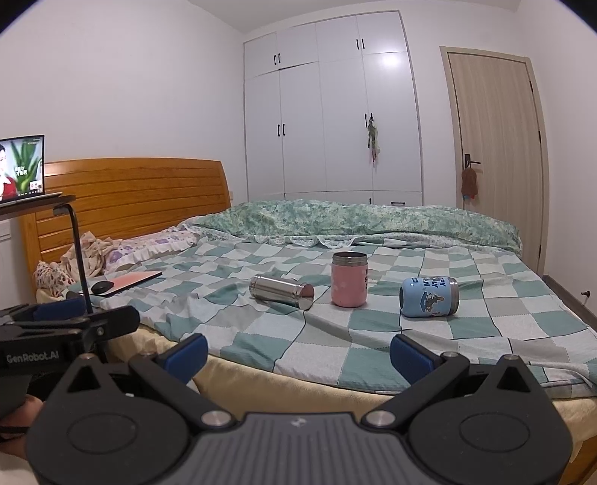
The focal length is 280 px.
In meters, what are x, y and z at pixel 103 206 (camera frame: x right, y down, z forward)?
(-1.132, -0.238, 1.332)

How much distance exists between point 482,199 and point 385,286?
1.891m

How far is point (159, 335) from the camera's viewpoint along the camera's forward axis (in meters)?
0.495

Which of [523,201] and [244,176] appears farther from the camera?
[244,176]

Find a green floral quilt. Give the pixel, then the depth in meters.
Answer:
[356,220], 1.327 meters

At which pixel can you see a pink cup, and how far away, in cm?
(349, 279), 59.2 cm

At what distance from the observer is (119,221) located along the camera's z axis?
143.4 cm

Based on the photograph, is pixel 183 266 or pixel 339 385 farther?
pixel 183 266

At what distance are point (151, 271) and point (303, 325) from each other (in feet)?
2.556

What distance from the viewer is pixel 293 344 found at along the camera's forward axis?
0.449 m

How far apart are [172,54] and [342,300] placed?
2364 mm

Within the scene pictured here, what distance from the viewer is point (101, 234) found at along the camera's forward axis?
130.4cm

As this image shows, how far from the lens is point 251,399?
1.195 feet

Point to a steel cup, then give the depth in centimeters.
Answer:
(281, 291), 62.2 centimeters

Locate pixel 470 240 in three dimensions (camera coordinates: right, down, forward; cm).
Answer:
(74.6, -2.4, 105.6)

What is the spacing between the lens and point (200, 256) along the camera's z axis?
3.934 ft

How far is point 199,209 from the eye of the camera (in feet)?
6.959

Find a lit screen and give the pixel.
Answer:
(21, 167)

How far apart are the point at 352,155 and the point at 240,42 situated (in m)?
1.901

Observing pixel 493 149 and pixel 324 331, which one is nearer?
pixel 324 331

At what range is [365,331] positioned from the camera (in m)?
0.469

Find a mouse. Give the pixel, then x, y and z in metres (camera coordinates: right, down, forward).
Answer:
(101, 288), at (-0.628, 0.129, 0.722)

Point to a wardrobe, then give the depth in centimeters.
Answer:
[333,111], 238.3 centimeters
